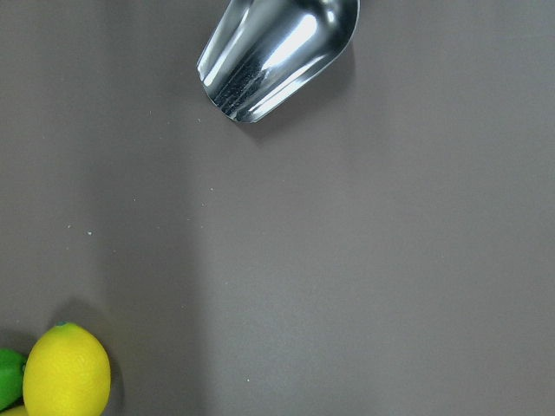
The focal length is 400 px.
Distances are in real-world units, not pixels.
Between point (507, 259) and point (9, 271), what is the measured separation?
456 millimetres

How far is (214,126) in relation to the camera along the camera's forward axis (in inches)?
14.04

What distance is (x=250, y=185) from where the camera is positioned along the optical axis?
0.360 m

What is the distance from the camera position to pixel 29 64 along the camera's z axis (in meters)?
0.353

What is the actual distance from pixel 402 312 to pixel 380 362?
0.169ft

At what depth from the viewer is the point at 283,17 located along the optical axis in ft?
1.067

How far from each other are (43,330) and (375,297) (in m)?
0.308

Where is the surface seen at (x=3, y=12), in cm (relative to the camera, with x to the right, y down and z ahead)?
(-24.3, -17.1, 35.1)

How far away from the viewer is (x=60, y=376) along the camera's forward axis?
1.033ft

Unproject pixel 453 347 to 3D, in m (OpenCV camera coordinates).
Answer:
(0.162, 0.131, 0.370)

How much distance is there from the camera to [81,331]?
341 mm

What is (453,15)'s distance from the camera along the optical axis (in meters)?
0.349

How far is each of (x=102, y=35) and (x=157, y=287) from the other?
0.753 ft

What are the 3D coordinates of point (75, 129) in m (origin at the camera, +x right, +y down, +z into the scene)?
(-0.181, -0.069, 0.357)

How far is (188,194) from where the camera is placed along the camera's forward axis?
1.184 feet

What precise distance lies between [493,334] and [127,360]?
339mm

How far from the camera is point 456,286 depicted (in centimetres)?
36.6

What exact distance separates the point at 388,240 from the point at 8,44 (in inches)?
15.01
